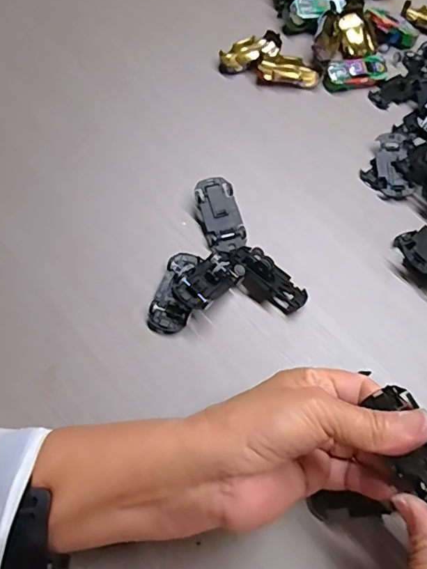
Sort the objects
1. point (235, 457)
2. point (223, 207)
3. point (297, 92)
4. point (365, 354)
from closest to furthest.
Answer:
point (235, 457)
point (365, 354)
point (223, 207)
point (297, 92)

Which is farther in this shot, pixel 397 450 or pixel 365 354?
pixel 365 354

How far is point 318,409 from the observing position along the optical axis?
0.812ft

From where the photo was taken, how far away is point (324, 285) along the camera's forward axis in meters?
0.390

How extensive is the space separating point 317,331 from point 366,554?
0.477ft

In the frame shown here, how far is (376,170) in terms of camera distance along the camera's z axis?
1.435ft

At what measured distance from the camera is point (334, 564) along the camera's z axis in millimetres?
296

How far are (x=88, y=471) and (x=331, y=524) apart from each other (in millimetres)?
156

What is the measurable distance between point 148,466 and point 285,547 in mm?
117

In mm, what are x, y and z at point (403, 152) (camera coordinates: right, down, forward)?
(168, -116, 440)

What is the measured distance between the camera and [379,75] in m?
0.490

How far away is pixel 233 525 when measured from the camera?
250 millimetres

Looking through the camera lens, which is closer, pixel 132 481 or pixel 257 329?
pixel 132 481

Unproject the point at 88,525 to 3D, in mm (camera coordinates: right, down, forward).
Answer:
(-63, 121, 250)

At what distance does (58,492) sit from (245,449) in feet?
0.310

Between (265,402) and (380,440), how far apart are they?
0.196 feet

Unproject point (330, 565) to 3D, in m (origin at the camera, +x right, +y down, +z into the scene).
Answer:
(0.069, 0.166, 0.296)

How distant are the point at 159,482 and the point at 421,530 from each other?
0.129 metres

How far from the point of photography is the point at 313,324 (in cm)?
37.2

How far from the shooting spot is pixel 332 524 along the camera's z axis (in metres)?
0.304

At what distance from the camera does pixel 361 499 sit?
30.7 cm

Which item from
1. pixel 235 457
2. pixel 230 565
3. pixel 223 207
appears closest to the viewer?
pixel 235 457

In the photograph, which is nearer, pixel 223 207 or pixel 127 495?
pixel 127 495
